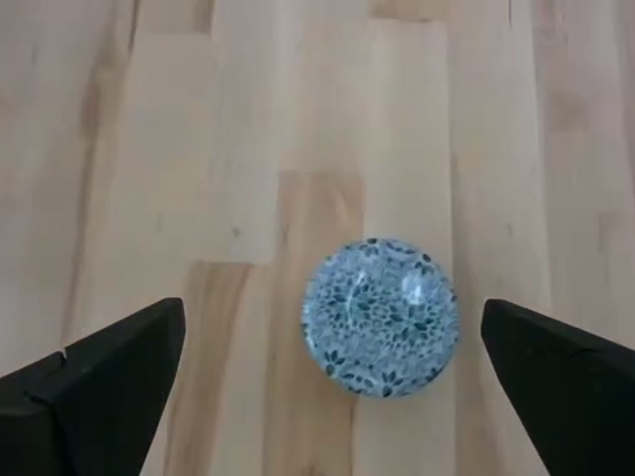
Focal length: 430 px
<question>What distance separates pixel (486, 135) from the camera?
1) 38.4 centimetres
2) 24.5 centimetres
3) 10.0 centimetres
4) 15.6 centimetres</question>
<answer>2) 24.5 centimetres</answer>
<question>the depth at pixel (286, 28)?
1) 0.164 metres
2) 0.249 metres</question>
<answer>2) 0.249 metres</answer>
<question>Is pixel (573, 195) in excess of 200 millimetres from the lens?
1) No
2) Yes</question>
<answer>2) Yes</answer>
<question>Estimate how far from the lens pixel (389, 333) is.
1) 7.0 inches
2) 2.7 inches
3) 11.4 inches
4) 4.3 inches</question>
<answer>1) 7.0 inches</answer>
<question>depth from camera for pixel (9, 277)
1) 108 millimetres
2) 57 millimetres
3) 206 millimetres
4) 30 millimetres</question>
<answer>3) 206 millimetres</answer>
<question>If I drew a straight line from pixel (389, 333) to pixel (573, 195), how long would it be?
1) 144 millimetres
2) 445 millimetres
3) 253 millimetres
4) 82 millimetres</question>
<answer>1) 144 millimetres</answer>
